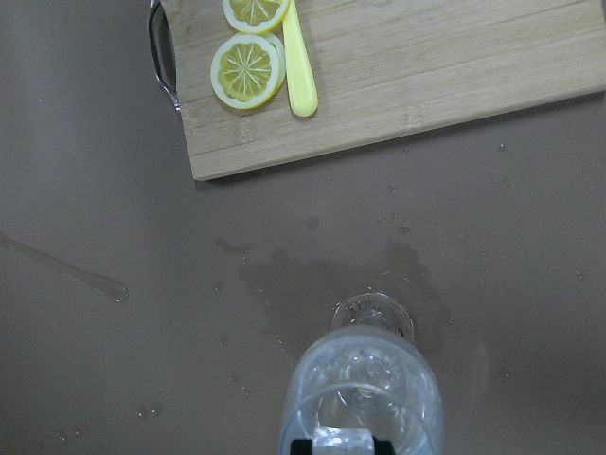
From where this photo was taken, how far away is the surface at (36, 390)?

around 42.3 cm

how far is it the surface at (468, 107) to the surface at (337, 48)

around 11.1 cm

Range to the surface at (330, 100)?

around 34.7 cm

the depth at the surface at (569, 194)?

around 33.2 cm

